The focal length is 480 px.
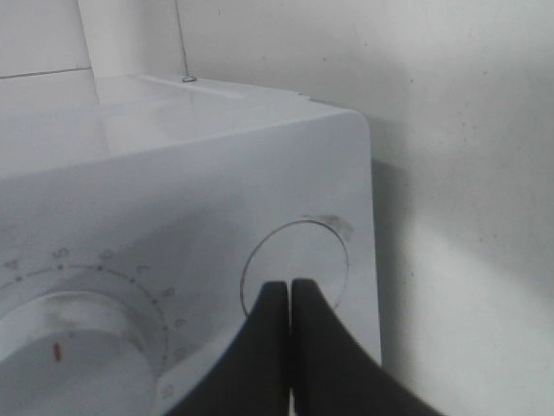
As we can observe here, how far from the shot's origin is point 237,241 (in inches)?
4.94

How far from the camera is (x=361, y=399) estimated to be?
7.2 centimetres

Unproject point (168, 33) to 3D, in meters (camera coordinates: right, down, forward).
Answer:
(-0.082, -0.133, 0.363)

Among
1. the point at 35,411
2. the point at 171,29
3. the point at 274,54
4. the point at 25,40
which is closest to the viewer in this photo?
the point at 35,411

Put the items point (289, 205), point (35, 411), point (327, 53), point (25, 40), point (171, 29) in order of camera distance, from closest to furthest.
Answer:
1. point (35, 411)
2. point (289, 205)
3. point (327, 53)
4. point (171, 29)
5. point (25, 40)

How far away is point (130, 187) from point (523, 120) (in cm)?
9.1

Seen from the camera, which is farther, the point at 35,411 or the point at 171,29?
the point at 171,29

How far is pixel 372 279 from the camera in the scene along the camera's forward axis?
0.488ft

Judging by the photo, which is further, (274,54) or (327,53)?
(274,54)

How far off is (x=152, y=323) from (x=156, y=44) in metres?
0.332

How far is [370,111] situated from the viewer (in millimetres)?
161

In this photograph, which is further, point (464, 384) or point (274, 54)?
point (274, 54)

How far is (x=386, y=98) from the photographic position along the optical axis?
152 millimetres

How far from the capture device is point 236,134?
0.401 feet

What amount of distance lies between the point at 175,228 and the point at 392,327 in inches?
3.68

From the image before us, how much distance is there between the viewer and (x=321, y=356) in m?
0.084

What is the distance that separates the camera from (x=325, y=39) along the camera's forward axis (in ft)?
0.582

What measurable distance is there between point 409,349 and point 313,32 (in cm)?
12.2

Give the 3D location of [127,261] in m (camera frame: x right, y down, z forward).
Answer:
(-0.035, 0.013, 0.114)

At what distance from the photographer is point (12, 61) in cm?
74.1

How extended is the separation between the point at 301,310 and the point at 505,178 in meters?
0.060

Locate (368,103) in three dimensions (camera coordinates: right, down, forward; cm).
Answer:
(3.1, -3.5, 16.1)

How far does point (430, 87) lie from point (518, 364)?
0.076m
